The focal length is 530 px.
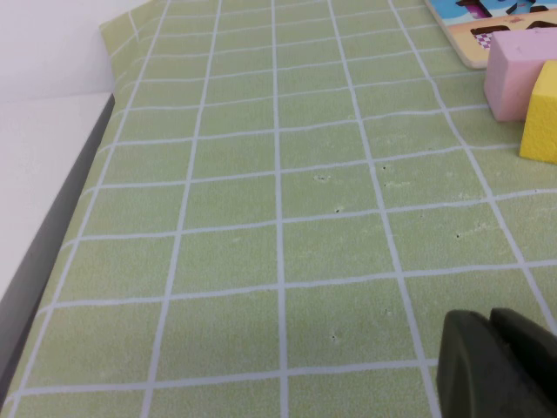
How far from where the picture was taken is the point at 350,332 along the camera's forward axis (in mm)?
218

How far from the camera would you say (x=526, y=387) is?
0.265 feet

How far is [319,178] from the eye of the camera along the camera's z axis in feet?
0.99

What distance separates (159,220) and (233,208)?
41mm

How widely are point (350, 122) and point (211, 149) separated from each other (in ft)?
0.29

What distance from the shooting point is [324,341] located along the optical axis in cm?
21.6

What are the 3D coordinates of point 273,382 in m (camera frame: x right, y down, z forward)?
(-0.003, 0.065, 0.206)

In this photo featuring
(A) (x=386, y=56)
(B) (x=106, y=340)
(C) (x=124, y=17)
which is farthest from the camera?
(C) (x=124, y=17)

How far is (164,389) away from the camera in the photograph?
20.9cm

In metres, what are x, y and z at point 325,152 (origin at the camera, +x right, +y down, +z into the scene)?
(0.027, -0.036, 0.313)

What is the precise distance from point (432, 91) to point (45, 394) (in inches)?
11.22

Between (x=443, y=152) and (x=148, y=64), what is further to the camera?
(x=148, y=64)

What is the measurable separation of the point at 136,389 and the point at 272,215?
0.361ft

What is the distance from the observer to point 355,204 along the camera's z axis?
0.909ft

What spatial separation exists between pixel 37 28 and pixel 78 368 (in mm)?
435

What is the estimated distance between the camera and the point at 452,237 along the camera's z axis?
0.25 m

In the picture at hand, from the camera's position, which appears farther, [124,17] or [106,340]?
[124,17]

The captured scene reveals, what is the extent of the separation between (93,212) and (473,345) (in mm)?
250

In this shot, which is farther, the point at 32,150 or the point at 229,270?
the point at 32,150

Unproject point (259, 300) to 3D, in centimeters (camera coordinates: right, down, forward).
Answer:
(-0.9, 3.9, 23.6)

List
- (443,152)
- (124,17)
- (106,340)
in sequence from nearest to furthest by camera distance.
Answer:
(106,340) < (443,152) < (124,17)

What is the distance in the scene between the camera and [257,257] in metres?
0.26

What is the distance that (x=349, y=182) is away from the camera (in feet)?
0.97
